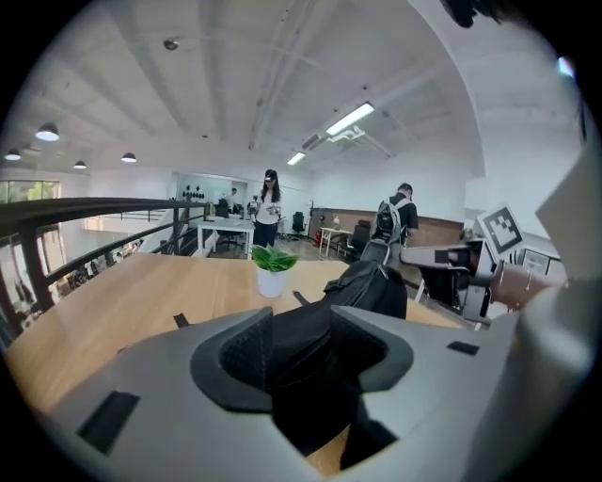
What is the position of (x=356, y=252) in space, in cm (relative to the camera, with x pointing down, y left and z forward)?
(33.7, -131.6, 328.6)

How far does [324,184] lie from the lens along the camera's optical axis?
5115 millimetres

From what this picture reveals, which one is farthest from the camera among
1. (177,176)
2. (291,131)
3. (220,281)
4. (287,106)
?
(177,176)

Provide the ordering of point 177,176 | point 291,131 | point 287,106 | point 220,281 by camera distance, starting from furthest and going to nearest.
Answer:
point 177,176 → point 291,131 → point 287,106 → point 220,281

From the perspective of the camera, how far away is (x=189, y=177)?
4.617 m

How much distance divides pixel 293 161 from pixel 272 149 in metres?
1.286

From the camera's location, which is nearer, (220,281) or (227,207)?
(220,281)

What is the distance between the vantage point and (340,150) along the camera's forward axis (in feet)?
12.506

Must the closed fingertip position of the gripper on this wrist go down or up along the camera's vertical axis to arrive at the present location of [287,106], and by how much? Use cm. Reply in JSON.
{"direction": "up", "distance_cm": 316.0}

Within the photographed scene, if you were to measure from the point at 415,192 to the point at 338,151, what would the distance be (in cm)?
261.3

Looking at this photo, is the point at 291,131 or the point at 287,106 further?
the point at 291,131

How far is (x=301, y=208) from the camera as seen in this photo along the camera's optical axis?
611.4cm

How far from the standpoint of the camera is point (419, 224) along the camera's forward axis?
7.584ft

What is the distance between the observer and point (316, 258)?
3.671m

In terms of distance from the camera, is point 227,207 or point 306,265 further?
point 227,207

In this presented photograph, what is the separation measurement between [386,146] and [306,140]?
7.933 feet

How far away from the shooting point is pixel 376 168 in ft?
10.350

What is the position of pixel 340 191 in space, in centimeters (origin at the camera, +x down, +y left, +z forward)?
(-151.9, -126.5, 433.2)

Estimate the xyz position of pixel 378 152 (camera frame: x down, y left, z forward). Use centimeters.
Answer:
(-199.0, -178.3, 275.1)

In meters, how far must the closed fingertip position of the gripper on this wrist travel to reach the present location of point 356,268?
0.208

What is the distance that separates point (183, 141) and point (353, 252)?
706.6cm

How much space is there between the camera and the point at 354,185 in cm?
384.4

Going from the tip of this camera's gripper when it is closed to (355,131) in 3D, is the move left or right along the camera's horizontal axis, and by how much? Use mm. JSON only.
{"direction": "right", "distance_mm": 1034}

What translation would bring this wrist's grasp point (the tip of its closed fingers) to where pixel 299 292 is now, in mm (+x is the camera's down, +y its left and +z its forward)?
(132, 15, 363)

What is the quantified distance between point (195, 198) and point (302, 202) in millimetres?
4587

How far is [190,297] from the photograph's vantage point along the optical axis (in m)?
0.328

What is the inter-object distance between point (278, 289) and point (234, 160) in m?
6.220
